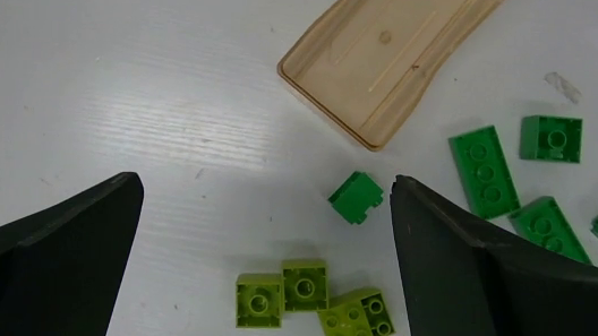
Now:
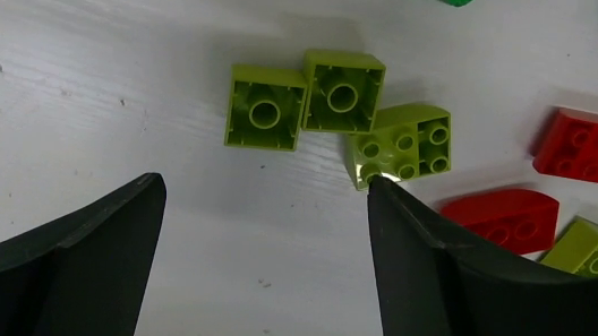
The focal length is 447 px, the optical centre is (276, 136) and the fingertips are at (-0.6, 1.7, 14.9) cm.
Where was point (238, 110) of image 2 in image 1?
[241, 303]
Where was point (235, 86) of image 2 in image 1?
[238, 288]
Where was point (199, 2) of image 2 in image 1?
[219, 241]
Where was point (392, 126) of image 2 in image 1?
[343, 304]
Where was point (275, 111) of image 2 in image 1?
[265, 301]
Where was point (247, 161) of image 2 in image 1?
out of view
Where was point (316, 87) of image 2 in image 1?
[288, 283]
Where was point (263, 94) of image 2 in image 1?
[256, 291]
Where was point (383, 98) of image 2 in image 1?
[333, 287]
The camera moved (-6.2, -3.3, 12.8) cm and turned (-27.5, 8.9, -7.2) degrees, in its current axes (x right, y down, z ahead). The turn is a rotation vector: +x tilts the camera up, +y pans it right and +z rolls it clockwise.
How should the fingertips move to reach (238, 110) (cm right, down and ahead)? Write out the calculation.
Match in image 1: (241, 303)
Lens distortion: small
Without the rotation = (241, 303) rotated by (27.5, -8.9, 7.2) degrees = (166, 73)
Disparity in x = 166 − 238 = -72 px
Pixels from centre = 166 − 276 = -110 px
Depth = (focal length × move right − pixels from centre × move ahead) / disparity = (447 × (-6.2) − (-110) × 12.8) / (-72) = (-2771.4 − (-1408)) / (-72) = -1363.4 / (-72) = 18.9 cm
Right of the camera = (x − centre x) × depth / focal length = (238 − 276) × 18.9 / 447 = -1.6 cm
Down from the camera = (y − centre y) × depth / focal length = (110 − 136) × 18.9 / 447 = -1.1 cm
Offset = (right, down, depth) − fingertips = (-1.6, -1.1, 18.9) − (-0.6, 1.7, 14.9) = (-1.0, -2.8, 4.0) cm
Would the fingertips close on that exact spot? no
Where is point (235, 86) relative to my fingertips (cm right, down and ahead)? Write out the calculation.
Match in image 1: (238, 288)
Lens distortion: small
Without the rotation = (238, 288) rotated by (27.5, -8.9, 7.2) degrees = (163, 58)
Disparity in x = 163 − 235 = -72 px
Pixels from centre = 163 − 276 = -113 px
Depth = (focal length × move right − pixels from centre × move ahead) / disparity = (447 × (-6.2) − (-113) × 12.8) / (-72) = (-2771.4 − (-1446.4)) / (-72) = -1325 / (-72) = 18.4 cm
Right of the camera = (x − centre x) × depth / focal length = (235 − 276) × 18.4 / 447 = -1.7 cm
Down from the camera = (y − centre y) × depth / focal length = (86 − 136) × 18.4 / 447 = -2.1 cm
Offset = (right, down, depth) − fingertips = (-1.7, -2.1, 18.4) − (-0.6, 1.7, 14.9) = (-1.1, -3.8, 3.5) cm
Would the fingertips close on that exact spot? no
